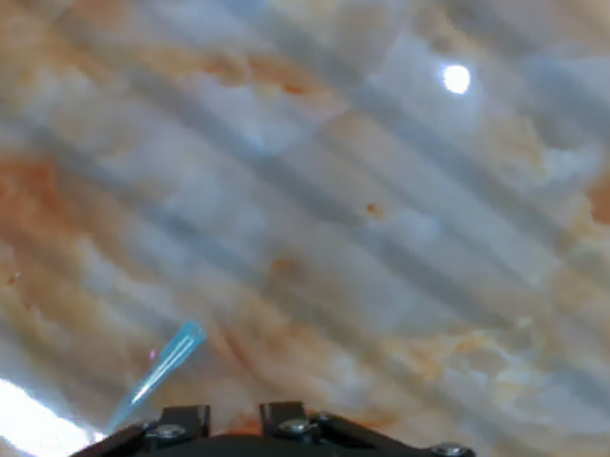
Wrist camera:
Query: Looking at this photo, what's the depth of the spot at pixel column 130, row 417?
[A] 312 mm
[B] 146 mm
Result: [A]
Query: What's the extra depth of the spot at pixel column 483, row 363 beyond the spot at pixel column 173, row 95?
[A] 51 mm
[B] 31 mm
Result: [A]
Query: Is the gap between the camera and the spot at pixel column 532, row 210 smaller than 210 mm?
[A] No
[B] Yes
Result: [A]
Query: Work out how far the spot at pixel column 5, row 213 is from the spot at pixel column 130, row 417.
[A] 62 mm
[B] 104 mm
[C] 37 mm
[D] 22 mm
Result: [B]
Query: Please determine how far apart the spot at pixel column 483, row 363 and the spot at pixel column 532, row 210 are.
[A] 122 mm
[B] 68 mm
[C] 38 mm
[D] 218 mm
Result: [B]
